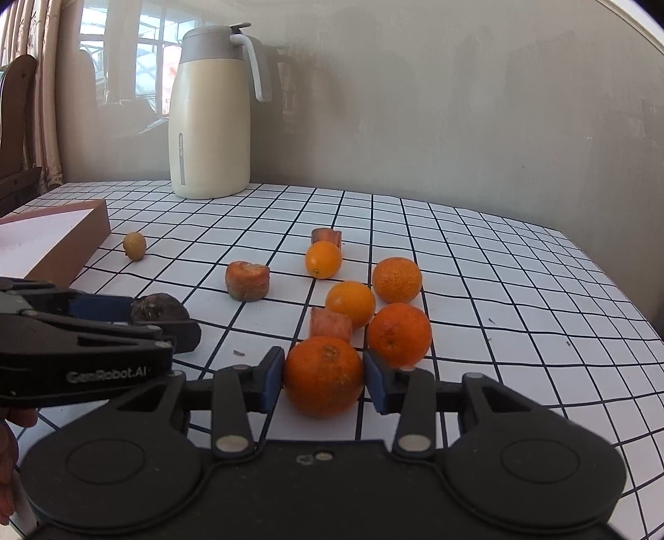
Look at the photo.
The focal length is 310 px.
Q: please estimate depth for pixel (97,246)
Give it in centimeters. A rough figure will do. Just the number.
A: 29
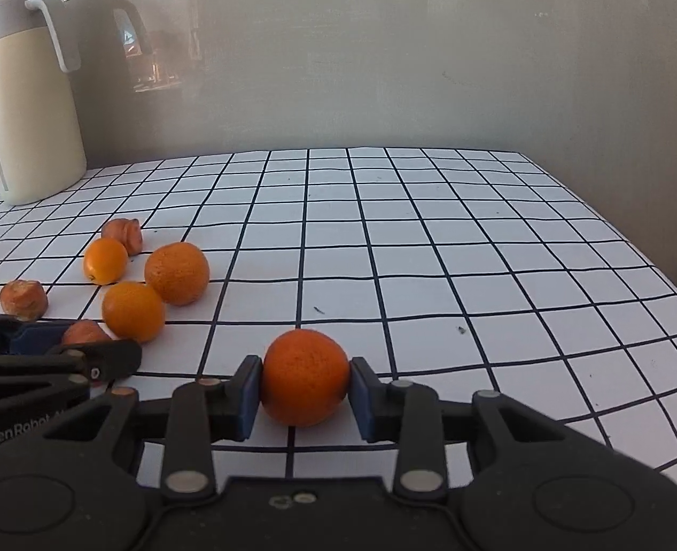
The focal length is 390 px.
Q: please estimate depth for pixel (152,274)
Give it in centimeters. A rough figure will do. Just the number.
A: 21
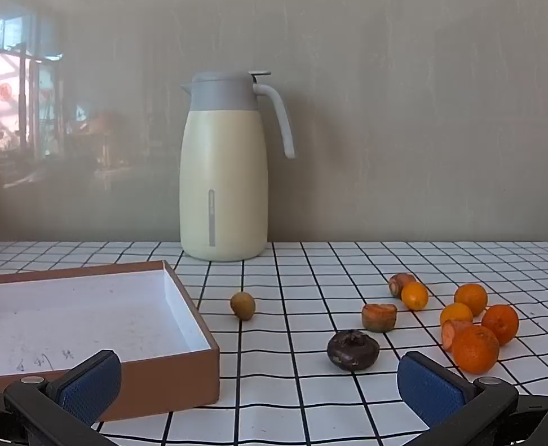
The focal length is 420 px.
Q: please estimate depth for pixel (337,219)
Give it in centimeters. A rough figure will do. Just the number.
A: 75
